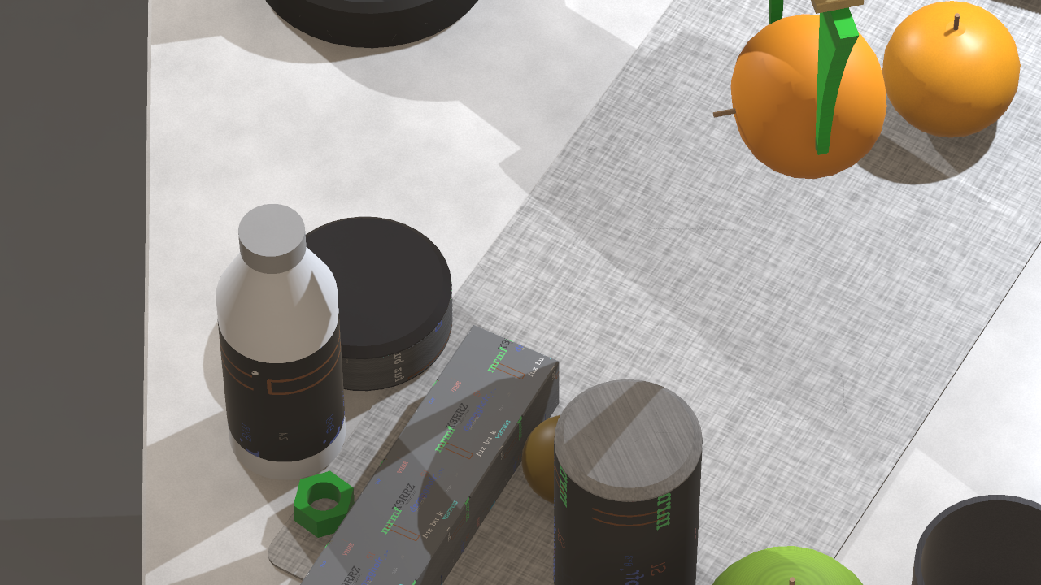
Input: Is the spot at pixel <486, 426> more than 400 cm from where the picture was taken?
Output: No.
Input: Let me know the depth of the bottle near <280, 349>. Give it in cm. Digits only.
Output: 210
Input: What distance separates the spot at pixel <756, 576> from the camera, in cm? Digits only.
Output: 206
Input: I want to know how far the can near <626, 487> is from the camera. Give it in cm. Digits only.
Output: 203
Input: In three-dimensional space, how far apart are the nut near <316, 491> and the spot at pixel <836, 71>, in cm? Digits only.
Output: 34
